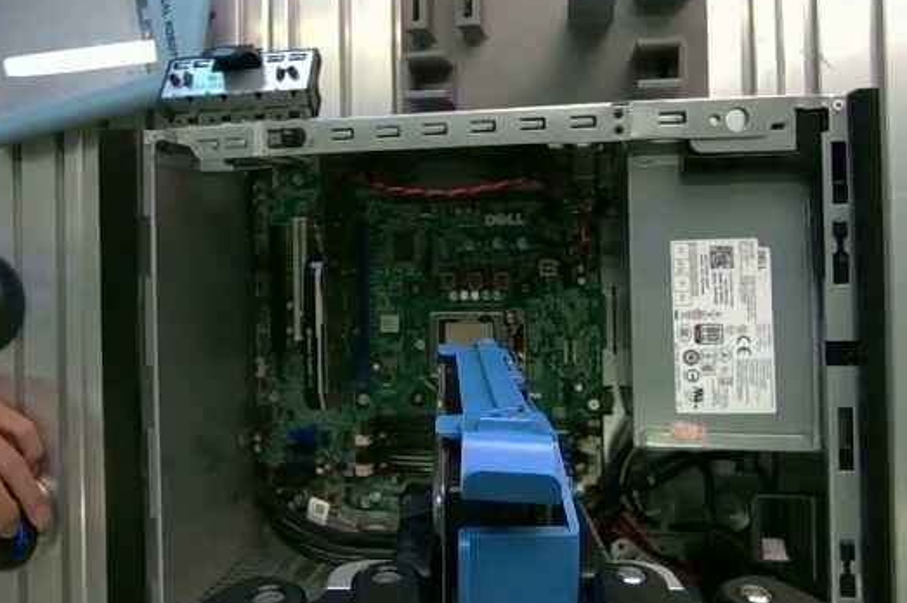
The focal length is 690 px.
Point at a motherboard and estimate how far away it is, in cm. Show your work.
Position in the image: (389, 260)
Edge pixels: (256, 343), (602, 338)
Apparent span = √((602 − 256)² + (343 − 338)²) = 346 px
Real span ≈ 24.2 cm
Depth = focal length × real span / apparent span = 690 × 24.2 / 346 = 48.3 cm
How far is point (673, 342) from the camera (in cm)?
30.5
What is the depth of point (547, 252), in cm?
45.3
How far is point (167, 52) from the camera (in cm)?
47.9
